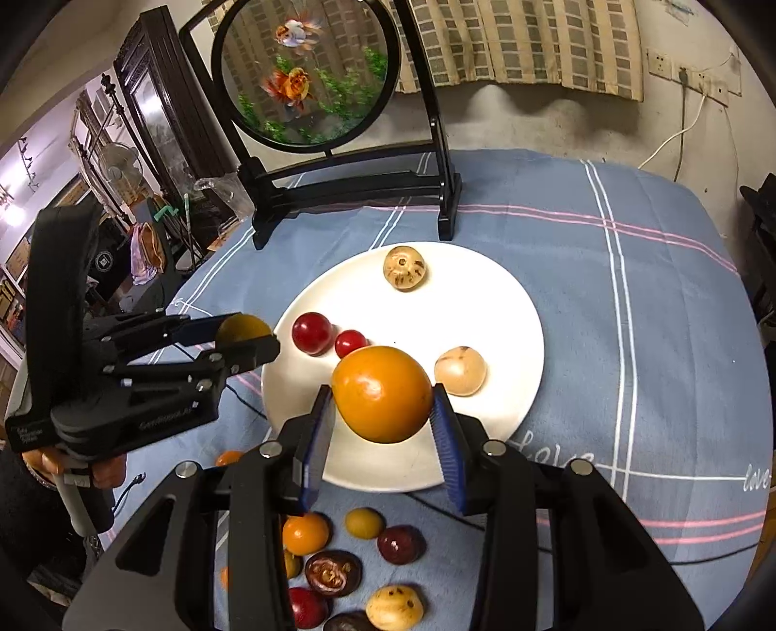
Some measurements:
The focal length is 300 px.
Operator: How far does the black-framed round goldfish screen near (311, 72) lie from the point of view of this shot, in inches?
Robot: 11.4 in
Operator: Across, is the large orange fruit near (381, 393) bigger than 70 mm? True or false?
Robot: false
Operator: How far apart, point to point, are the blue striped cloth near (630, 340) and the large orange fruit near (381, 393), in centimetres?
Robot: 24.5 cm
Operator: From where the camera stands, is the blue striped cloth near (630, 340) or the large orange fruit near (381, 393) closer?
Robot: the large orange fruit
